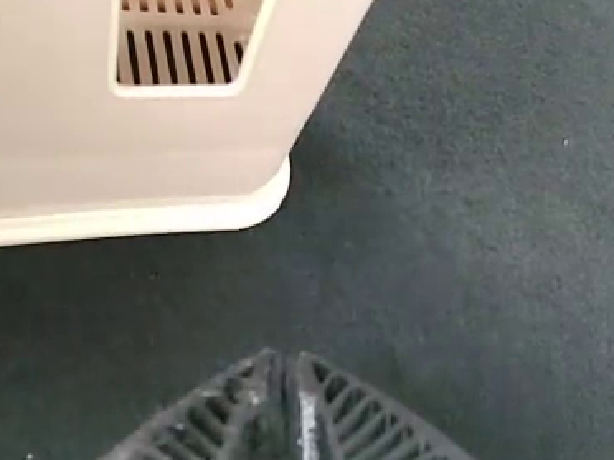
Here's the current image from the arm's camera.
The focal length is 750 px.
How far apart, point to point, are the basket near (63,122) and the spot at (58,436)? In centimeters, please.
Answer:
6
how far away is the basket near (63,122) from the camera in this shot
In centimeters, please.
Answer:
13
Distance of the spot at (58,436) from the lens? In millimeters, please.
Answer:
154
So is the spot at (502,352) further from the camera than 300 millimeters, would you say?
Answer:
no
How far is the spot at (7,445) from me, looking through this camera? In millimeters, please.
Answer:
151
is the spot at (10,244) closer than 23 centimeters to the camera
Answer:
yes
